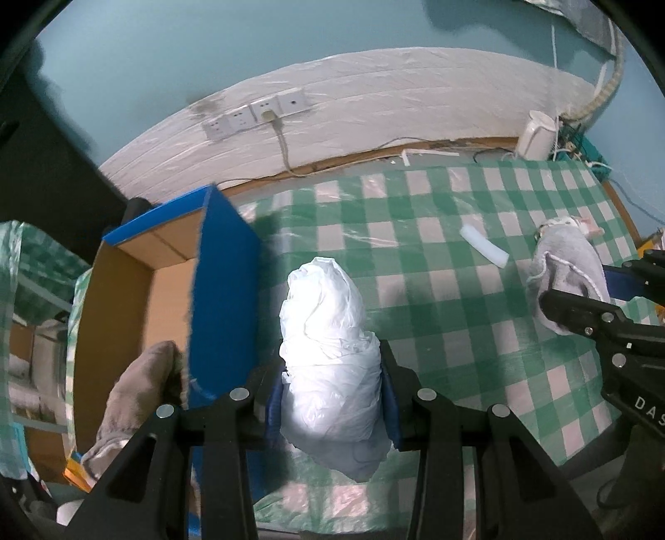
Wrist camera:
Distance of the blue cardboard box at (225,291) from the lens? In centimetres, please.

21.4 centimetres

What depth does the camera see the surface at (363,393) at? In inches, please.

3.5 inches

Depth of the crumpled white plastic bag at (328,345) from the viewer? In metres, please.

0.095 metres

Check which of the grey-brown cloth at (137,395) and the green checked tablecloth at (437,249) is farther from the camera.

The green checked tablecloth

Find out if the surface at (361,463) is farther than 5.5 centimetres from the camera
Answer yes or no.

Yes

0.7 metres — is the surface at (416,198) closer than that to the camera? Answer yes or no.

Yes

